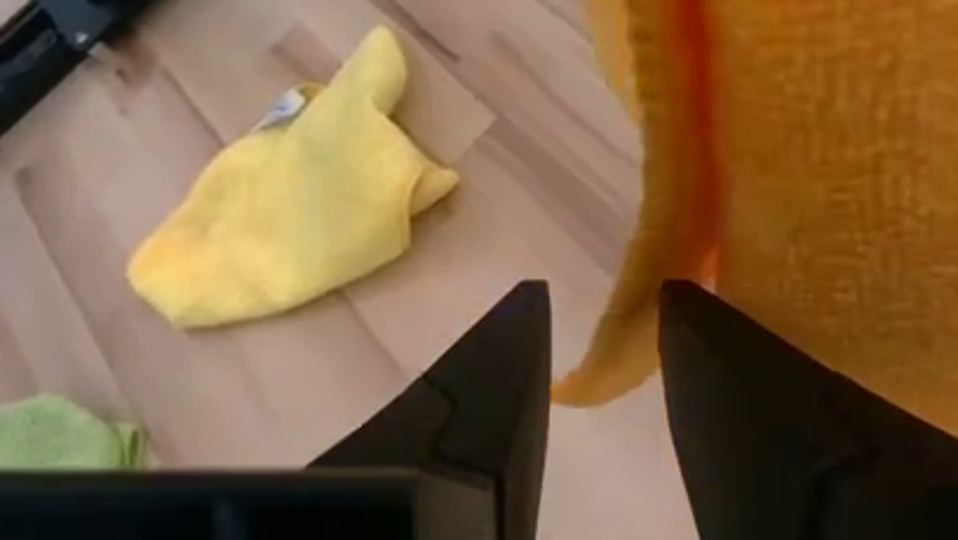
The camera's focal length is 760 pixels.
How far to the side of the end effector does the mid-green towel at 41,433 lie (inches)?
Approximately 11.5 in to the left.

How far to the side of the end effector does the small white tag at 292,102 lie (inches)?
Approximately 6.9 in to the left.

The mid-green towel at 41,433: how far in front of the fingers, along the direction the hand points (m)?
0.247 m more.

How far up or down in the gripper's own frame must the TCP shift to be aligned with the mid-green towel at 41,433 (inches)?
Go 8.9 in down.

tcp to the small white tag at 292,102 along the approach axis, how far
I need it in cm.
About 38.2 cm along the axis.

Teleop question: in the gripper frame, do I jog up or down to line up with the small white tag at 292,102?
You'd move down.

